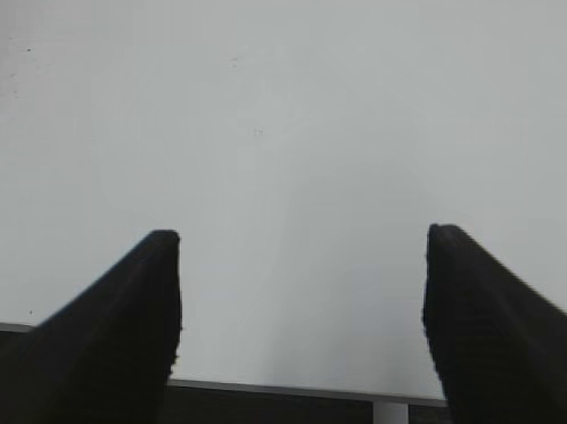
In gripper-forward terms, how far away is the white leg @ (389, 416) from the tips? (in millimeters)

142 mm.

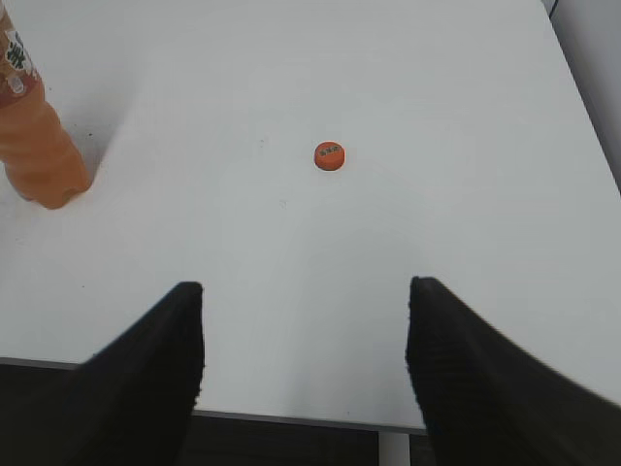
In gripper-forward terms, how far away is the bottle @ (44, 165) from the tips? (in millimeters)

278 mm.

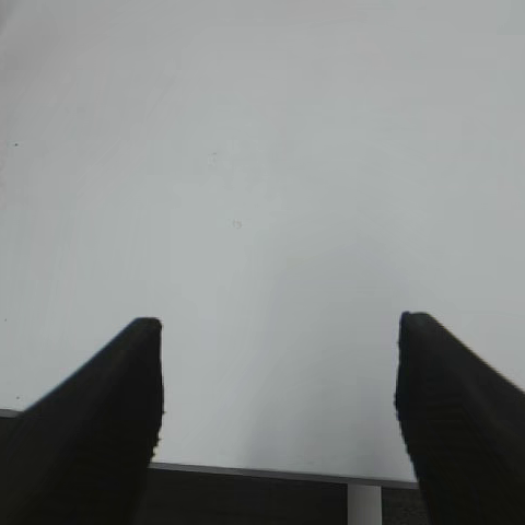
In gripper-forward terms, how far away is the white leg @ (363, 498) from the tips? (in millimeters)

141 mm.

